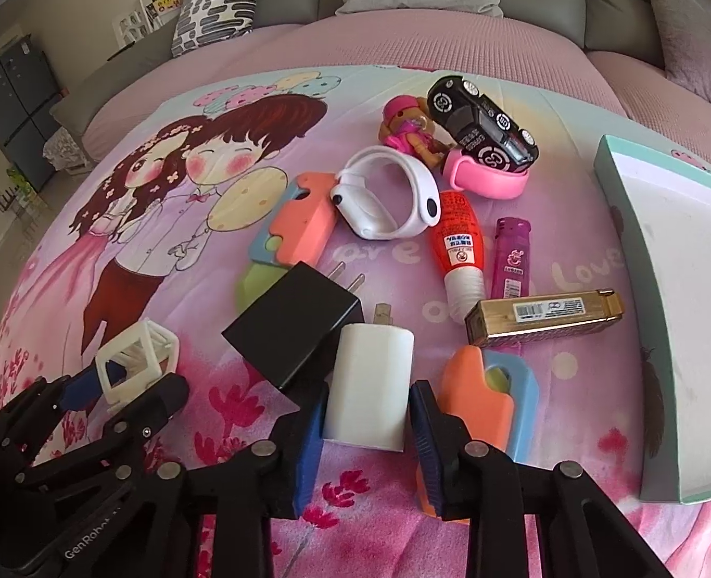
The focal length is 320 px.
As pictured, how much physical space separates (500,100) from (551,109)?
53mm

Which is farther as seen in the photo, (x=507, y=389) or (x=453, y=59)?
(x=453, y=59)

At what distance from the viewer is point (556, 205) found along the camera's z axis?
16.9 cm

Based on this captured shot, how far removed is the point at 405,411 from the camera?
0.101 meters

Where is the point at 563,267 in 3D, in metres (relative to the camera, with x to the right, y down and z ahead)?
(0.113, -0.013, 0.148)

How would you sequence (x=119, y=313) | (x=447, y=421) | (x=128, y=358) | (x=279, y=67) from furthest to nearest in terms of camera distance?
(x=279, y=67), (x=119, y=313), (x=128, y=358), (x=447, y=421)

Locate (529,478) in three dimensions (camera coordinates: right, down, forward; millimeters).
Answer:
(47, 51, 66)

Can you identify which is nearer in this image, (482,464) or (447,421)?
(482,464)

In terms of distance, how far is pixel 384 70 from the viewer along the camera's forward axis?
0.308 meters

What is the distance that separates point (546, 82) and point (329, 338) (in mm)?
413

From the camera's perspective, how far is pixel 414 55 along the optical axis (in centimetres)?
34.9

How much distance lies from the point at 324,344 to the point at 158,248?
17.2 centimetres

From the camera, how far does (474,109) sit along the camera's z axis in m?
0.144

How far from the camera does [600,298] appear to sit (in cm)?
11.5

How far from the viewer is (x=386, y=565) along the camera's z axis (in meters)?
0.091

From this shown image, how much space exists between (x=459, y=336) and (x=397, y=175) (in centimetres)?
11.6

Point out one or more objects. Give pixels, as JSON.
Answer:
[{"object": "teal tray", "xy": [699, 311]}]

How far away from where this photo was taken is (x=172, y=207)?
23.6 centimetres
